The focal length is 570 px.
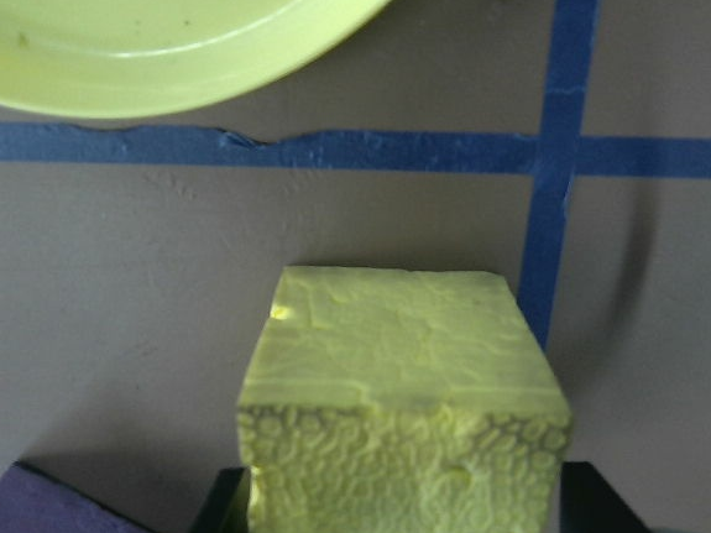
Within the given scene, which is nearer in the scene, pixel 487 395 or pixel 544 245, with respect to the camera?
pixel 487 395

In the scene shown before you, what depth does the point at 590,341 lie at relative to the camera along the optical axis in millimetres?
165

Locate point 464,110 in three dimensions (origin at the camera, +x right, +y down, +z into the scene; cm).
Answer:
(2.7, -3.9, 14.3)

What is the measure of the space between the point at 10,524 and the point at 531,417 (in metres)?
0.158

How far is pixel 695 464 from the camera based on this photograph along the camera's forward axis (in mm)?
178

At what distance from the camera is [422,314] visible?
135 mm

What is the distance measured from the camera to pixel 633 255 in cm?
15.4

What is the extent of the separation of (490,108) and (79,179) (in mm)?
109

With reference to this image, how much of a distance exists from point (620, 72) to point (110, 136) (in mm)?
129

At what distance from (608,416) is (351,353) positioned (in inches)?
3.88

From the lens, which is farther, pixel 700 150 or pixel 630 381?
pixel 630 381

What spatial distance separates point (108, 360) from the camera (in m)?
0.174

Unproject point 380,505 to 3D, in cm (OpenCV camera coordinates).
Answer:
(0.5, 4.8, 11.4)

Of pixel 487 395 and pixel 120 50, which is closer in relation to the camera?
pixel 487 395

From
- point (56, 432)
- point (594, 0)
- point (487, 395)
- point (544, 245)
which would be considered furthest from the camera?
point (56, 432)

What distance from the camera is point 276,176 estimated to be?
0.495 ft

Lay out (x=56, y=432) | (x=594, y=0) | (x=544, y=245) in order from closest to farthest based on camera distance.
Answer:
(x=594, y=0)
(x=544, y=245)
(x=56, y=432)

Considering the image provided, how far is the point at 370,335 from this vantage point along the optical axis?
0.415 feet

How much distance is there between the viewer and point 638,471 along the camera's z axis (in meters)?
0.180

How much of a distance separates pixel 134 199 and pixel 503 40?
10.3 centimetres

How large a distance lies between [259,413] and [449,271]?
0.073m

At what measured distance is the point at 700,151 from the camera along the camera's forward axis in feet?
0.472

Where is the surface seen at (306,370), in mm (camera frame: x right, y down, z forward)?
(-10, 21, 114)
